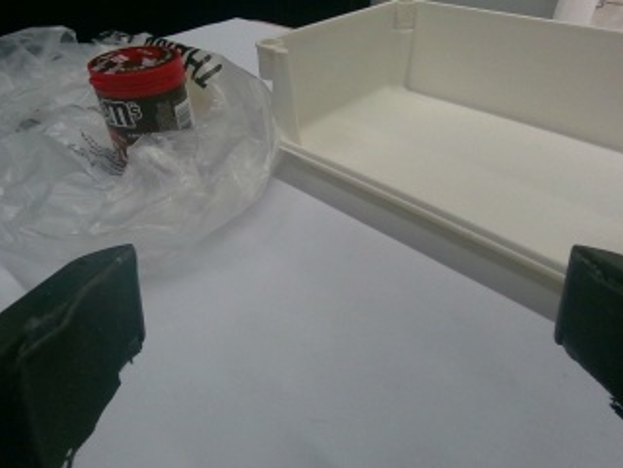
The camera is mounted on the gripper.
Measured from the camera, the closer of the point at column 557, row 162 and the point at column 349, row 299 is the point at column 349, row 299.
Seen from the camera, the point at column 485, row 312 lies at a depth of 21 cm.
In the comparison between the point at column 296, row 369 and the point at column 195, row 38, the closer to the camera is the point at column 296, row 369.
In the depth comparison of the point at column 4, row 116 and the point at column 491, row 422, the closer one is the point at column 491, row 422.
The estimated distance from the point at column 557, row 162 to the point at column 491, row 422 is 22 cm.
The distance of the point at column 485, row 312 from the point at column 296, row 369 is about 10 cm.
